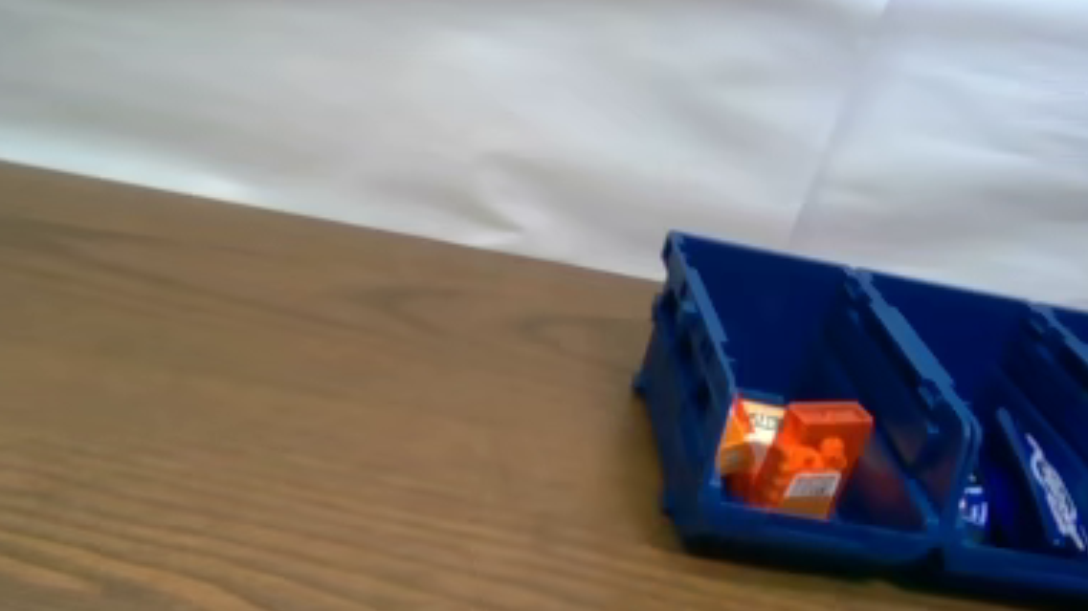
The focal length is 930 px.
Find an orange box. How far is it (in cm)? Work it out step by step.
Position in the image: (808, 466)
Opposite edges: (787, 511), (837, 401)
Apparent span = √((837 − 787)² + (511 − 401)²) = 121 px
Actual span ≈ 5.0 cm
Depth = focal length × actual span ÷ apparent span = 930 × 5.0 ÷ 121 = 38.4 cm
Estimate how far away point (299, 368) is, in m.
0.46
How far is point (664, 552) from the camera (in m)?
0.39
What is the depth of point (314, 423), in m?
0.42
